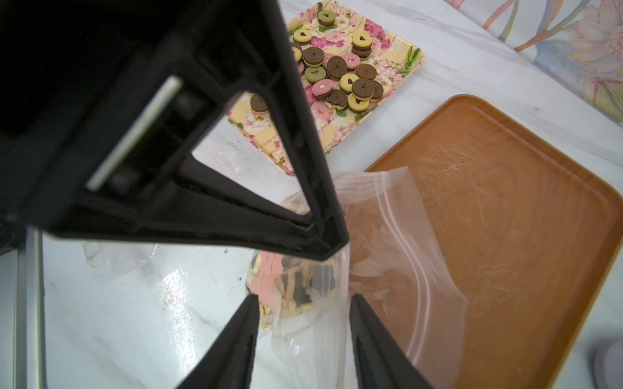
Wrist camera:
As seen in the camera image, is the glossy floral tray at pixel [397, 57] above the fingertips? yes
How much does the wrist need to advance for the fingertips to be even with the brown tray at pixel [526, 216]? around 5.6 inches
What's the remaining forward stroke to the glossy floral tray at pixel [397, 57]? around 13.4 inches
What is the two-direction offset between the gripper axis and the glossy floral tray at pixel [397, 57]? 5.8 inches right and 4.1 inches up
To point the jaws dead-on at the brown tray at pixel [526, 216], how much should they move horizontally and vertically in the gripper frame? 9.7 inches right and 1.9 inches down
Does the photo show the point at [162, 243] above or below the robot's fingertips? above
